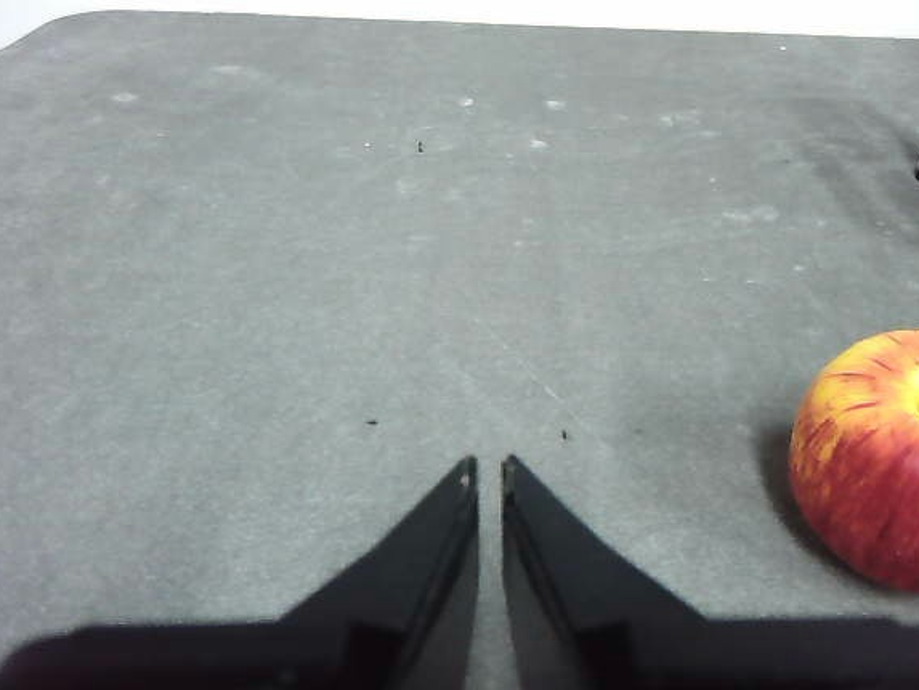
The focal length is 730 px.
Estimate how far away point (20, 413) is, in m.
0.27
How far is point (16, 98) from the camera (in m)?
0.50
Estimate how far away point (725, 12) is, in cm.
68.5
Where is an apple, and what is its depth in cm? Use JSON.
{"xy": [889, 459], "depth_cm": 19.8}
